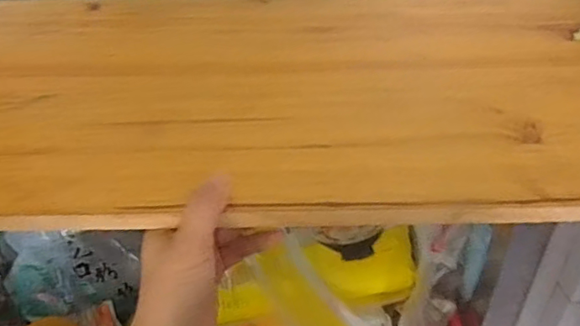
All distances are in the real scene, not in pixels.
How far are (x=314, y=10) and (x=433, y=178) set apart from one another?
0.845 feet

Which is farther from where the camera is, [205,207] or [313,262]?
[313,262]

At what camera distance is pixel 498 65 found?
0.464 metres

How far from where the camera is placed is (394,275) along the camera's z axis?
2.115ft

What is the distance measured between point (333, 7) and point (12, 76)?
31.2 cm

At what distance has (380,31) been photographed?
1.680 ft

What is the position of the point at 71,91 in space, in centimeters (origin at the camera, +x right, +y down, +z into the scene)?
(-18.3, -6.1, 44.8)

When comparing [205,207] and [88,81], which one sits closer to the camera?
[205,207]

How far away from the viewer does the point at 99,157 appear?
0.385m

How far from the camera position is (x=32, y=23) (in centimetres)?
54.1

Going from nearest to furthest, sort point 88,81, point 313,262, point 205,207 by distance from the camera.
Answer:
1. point 205,207
2. point 88,81
3. point 313,262

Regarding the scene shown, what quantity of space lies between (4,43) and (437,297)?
54.5cm

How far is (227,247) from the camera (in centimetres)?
39.2

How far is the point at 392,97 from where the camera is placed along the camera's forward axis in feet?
1.432

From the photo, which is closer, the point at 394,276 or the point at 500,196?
the point at 500,196

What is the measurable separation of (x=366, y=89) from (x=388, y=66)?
4.3cm

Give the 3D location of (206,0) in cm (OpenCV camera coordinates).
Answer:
(-9.0, -17.6, 57.1)

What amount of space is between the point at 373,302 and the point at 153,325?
370mm

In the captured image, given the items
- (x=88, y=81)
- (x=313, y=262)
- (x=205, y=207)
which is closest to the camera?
(x=205, y=207)

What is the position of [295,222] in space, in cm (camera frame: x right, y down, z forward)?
(0.4, 3.8, 35.1)

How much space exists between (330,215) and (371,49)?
203 mm

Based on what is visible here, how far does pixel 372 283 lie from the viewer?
63.9 cm

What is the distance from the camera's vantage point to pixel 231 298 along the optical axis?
1.994 ft
